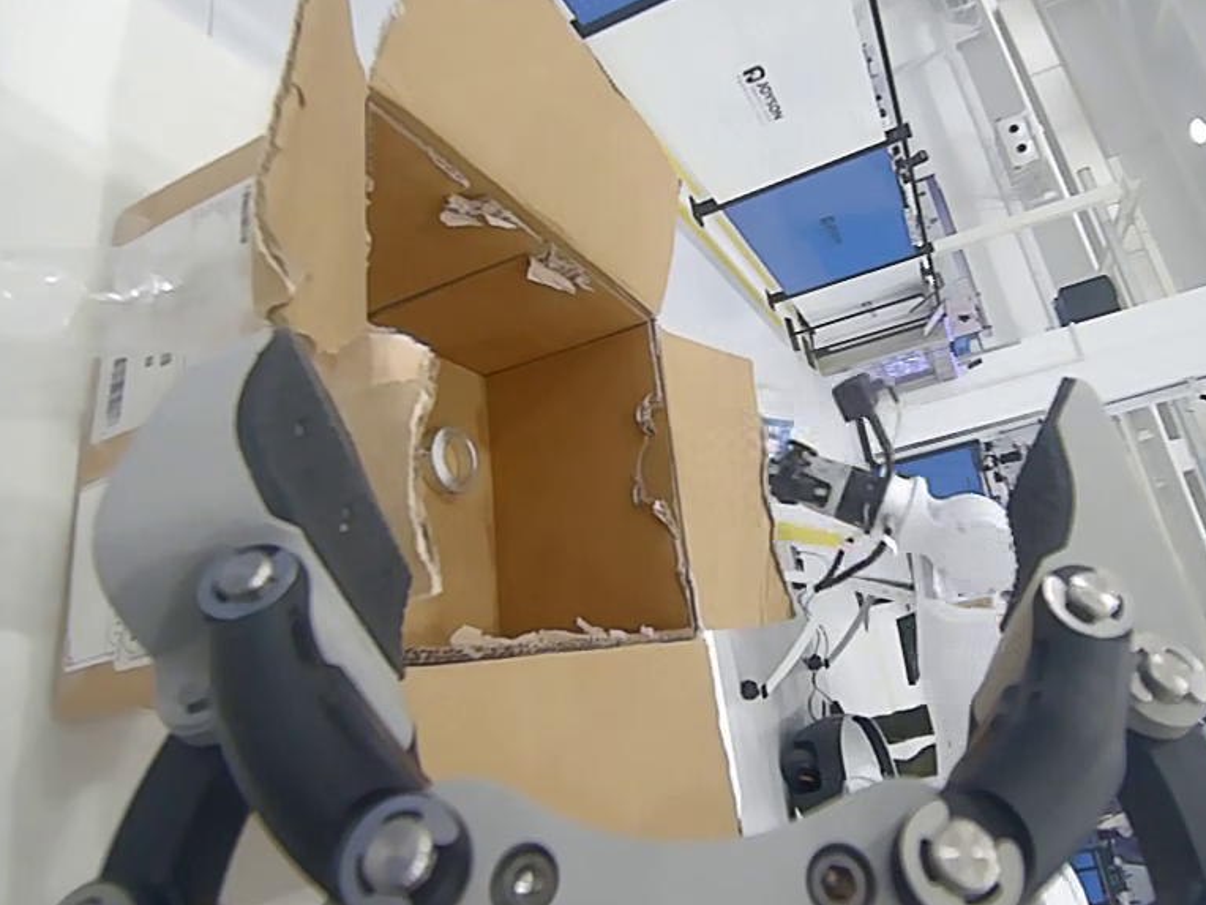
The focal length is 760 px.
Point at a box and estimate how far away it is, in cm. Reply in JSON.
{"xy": [539, 405], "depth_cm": 60.2}
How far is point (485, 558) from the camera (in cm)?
56.3
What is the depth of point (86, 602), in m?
0.29
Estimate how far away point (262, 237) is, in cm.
16.8
